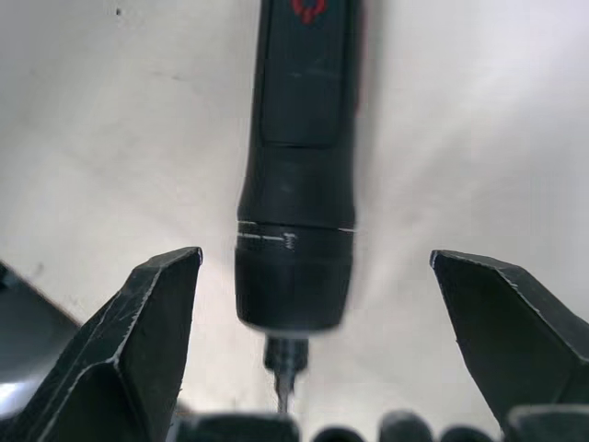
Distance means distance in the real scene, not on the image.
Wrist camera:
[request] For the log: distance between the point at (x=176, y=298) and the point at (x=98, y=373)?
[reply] approx. 2.8 centimeters
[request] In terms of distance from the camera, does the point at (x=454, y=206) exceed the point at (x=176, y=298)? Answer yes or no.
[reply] yes
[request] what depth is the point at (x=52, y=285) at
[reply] approx. 14.3 centimeters
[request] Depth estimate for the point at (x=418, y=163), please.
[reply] approx. 13.2 centimeters
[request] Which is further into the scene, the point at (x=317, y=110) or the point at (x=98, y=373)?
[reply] the point at (x=317, y=110)
